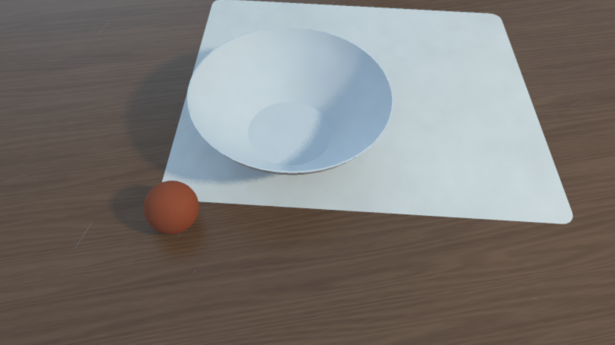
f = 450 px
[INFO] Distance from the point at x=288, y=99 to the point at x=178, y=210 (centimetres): 16
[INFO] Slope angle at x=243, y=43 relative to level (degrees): 62
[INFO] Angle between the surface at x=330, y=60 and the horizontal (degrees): 51
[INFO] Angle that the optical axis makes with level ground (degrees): 54
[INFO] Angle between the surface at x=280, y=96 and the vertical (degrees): 47
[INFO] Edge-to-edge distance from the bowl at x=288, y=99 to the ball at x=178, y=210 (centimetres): 3
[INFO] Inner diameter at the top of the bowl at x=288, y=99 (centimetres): 16
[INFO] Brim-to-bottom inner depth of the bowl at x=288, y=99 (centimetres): 5
